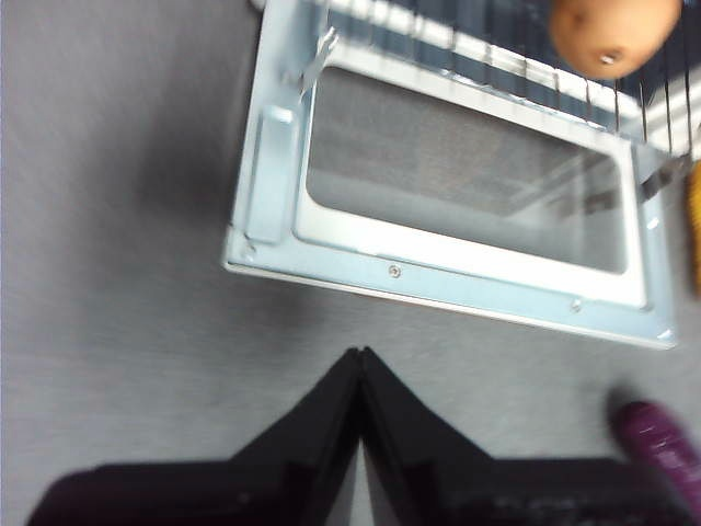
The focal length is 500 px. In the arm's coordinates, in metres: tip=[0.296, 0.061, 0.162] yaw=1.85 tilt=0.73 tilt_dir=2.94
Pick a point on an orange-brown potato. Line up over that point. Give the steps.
Orange-brown potato: at (605, 38)
Going straight down, the gripper lands at: (247, 395)
Gap right in the picture ≈ 0.143 m
Gap up in the picture ≈ 0.170 m
Picture right, in the arm's axes = (cos(yaw), sin(yaw)) = (cos(1.85), sin(1.85)) = (-0.276, 0.961)
Picture up, in the arm's axes = (-sin(yaw), cos(yaw)) = (-0.961, -0.276)
Move = gap right × picture right + gap up × picture up = 0.143 × (-0.276, 0.961) + 0.170 × (-0.961, -0.276) = (-0.203, 0.091) m
New position = tip + move = (0.296, 0.061) + (-0.203, 0.091) = (0.093, 0.152) m
Length of the move = √((-0.203)² + 0.091²) = 0.222 m
Lined up before moving (within 0.02 m)? 0.222 ≥ 0.02, so no
